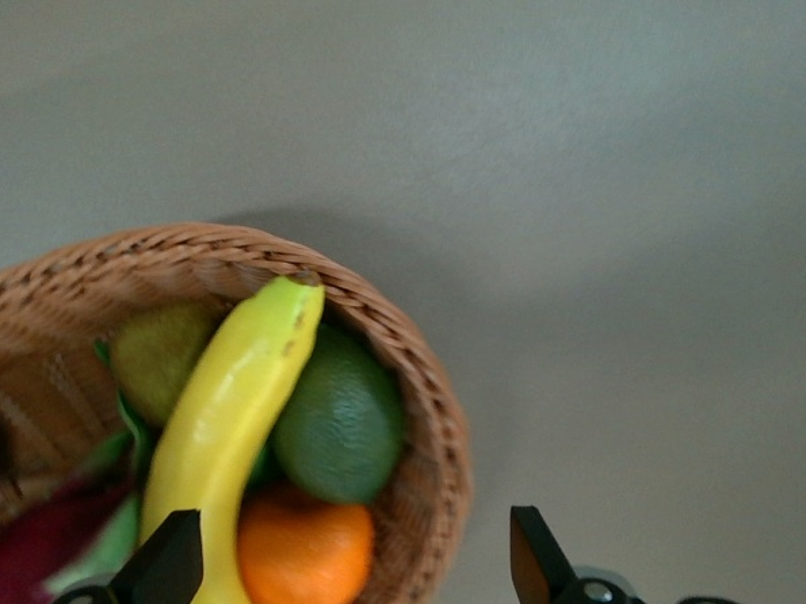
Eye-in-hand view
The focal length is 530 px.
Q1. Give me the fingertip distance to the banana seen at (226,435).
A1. 8.1 centimetres.

